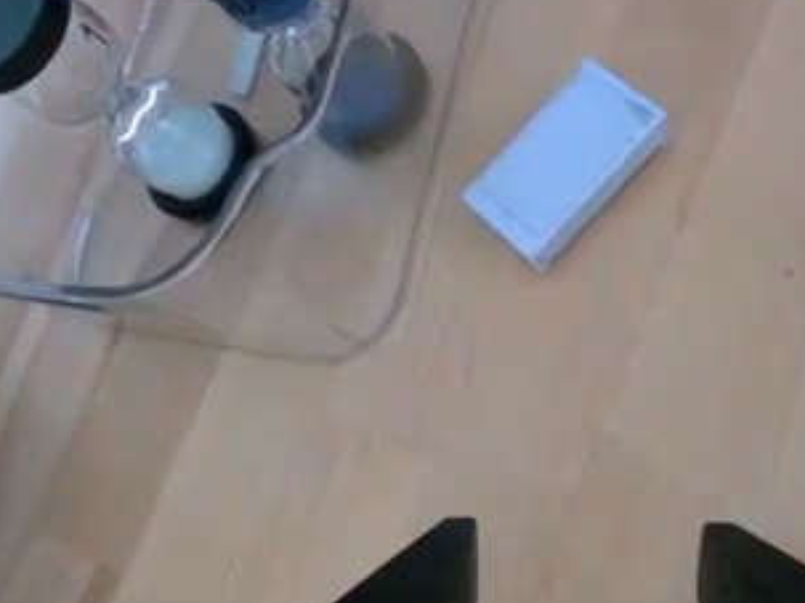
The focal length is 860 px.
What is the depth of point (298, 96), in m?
0.30
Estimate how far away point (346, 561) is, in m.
0.28
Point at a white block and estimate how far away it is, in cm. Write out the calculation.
Location: (561, 160)
Edges: (499, 236), (636, 87)
Apparent size = sqrt((636 - 499)^2 + (236 - 87)^2) = 202 px
Real size: about 6.3 cm
Depth = focal length * real size / apparent size = 860 * 6.3 / 202 = 26.8 cm
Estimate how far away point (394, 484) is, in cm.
28.3
